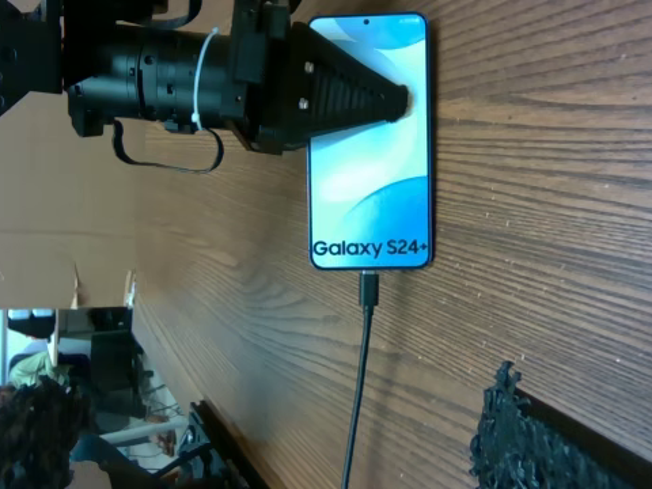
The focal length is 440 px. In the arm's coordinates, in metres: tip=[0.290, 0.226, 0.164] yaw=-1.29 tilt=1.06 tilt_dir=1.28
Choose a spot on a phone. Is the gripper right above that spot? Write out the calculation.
Phone: pixel (370, 160)
Where the gripper would land: (616, 337)
Error right in the picture ≈ -0.115 m
Error up in the picture ≈ 0.097 m
Picture right, in the arm's axes = (cos(yaw), sin(yaw)) = (cos(-1.29), sin(-1.29)) = (0.277, -0.961)
Picture up, in the arm's axes = (-sin(yaw), cos(yaw)) = (0.961, 0.277)
Move = error right * picture right + error up * picture up = -0.115 * (0.277, -0.961) + 0.097 * (0.961, 0.277) = (0.061, 0.137) m
Target = tip + move = (0.290, 0.226) + (0.061, 0.137) = (0.351, 0.363) m
Distance to move = sqrt(0.061^2 + 0.137^2) = 0.150 m
Lined up (within 0.02 m)? 0.150 >= 0.02, so no
